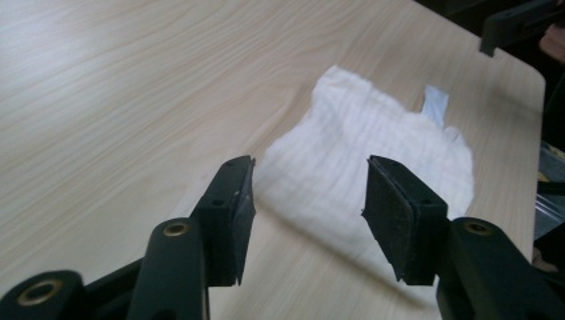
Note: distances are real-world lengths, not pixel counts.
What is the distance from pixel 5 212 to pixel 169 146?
0.10m

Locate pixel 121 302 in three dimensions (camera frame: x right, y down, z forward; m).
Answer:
(-0.034, 0.030, 0.060)

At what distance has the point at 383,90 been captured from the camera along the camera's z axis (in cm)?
29.3

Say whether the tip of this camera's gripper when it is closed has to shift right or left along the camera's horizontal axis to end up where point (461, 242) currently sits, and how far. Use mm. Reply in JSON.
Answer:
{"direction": "right", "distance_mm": 29}

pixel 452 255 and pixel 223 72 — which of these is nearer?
pixel 452 255

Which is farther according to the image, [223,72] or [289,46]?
[289,46]

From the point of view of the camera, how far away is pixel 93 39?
242 millimetres

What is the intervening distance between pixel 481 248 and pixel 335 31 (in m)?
0.32

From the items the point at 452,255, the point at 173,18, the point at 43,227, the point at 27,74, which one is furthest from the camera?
the point at 173,18

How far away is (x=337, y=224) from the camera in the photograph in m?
0.20

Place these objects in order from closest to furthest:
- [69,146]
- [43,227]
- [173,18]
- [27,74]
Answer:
1. [43,227]
2. [69,146]
3. [27,74]
4. [173,18]

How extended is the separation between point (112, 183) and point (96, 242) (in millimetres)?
37

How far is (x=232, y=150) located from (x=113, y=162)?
0.08 m

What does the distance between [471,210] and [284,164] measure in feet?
0.54

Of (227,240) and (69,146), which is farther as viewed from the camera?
(69,146)

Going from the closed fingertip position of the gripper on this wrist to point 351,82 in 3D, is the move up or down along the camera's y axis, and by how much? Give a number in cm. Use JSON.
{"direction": "up", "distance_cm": 7.4}

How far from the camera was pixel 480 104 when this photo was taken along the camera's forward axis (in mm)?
320

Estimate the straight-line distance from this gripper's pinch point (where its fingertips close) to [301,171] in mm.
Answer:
78

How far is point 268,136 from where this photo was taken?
0.750 ft

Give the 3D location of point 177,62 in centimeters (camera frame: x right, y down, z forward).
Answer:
(-9.1, -8.5, 25.0)

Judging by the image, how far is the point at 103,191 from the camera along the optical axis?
177 millimetres

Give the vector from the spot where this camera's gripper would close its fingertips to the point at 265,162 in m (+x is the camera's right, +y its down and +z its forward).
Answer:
(-0.021, -0.006, 0.079)

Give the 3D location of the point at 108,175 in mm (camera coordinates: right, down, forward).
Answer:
(-111, 10, 183)

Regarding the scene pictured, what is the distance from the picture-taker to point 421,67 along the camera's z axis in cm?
33.3

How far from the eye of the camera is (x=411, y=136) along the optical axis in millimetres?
236

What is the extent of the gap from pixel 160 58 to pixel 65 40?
0.07 metres

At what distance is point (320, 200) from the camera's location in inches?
7.61
